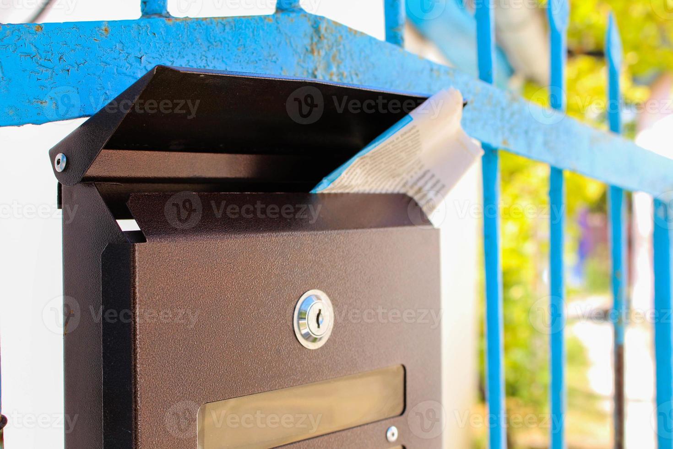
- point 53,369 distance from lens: 63.5 centimetres
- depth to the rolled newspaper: 62.4 centimetres
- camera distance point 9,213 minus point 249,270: 9.8 centimetres
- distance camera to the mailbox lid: 53.8 centimetres
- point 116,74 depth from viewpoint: 54.4 centimetres
